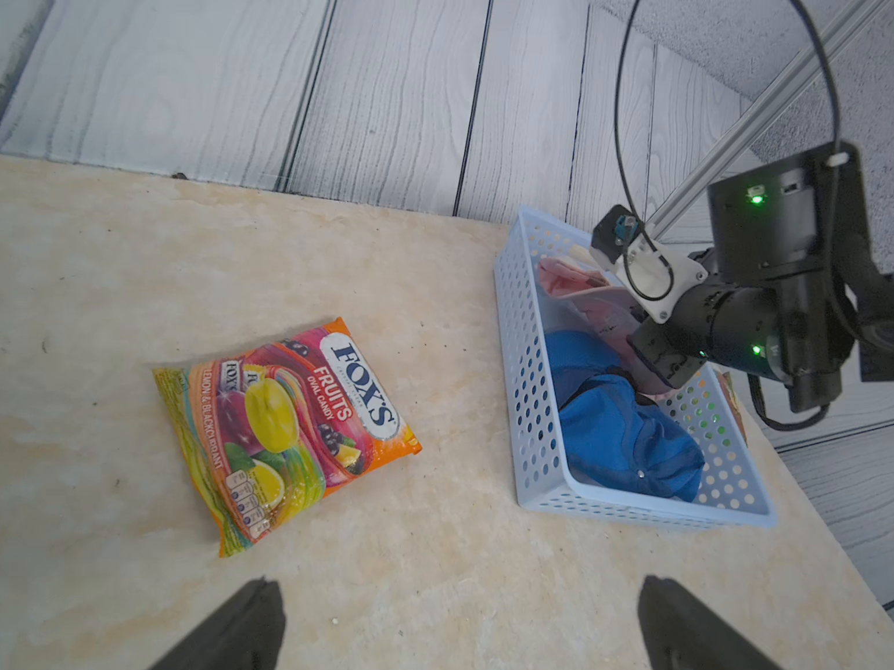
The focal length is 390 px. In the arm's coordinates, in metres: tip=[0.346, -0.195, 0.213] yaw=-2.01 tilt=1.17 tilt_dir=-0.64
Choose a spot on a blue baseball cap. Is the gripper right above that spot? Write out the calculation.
Blue baseball cap: at (621, 433)
Spot straight below the gripper: (314, 647)
Error right in the picture: about 0.236 m
Error up in the picture: about 0.158 m
Picture right, in the arm's axes = (cos(yaw), sin(yaw)) = (cos(-2.01), sin(-2.01)) = (-0.425, -0.905)
Picture up, in the arm's axes = (-sin(yaw), cos(yaw)) = (0.905, -0.425)
Move = error right * picture right + error up * picture up = 0.236 * (-0.425, -0.905) + 0.158 * (0.905, -0.425) = (0.043, -0.281) m
Target = tip + move = (0.346, -0.195) + (0.043, -0.281) = (0.389, -0.476) m
Length of the move = sqrt(0.043^2 + (-0.281)^2) = 0.284 m
Lined up (within 0.02 m)? 0.284 >= 0.02, so no
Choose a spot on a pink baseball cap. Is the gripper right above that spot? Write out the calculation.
Pink baseball cap: at (573, 283)
Spot straight below the gripper: (314, 647)
Error right in the picture: about 0.199 m
Error up in the picture: about 0.310 m
Picture right, in the arm's axes = (cos(yaw), sin(yaw)) = (cos(-2.01), sin(-2.01)) = (-0.425, -0.905)
Picture up, in the arm's axes = (-sin(yaw), cos(yaw)) = (0.905, -0.425)
Move = error right * picture right + error up * picture up = 0.199 * (-0.425, -0.905) + 0.310 * (0.905, -0.425) = (0.196, -0.312) m
Target = tip + move = (0.346, -0.195) + (0.196, -0.312) = (0.542, -0.507) m
Length of the move = sqrt(0.196^2 + (-0.312)^2) = 0.368 m
Lined up (within 0.02 m)? 0.368 >= 0.02, so no
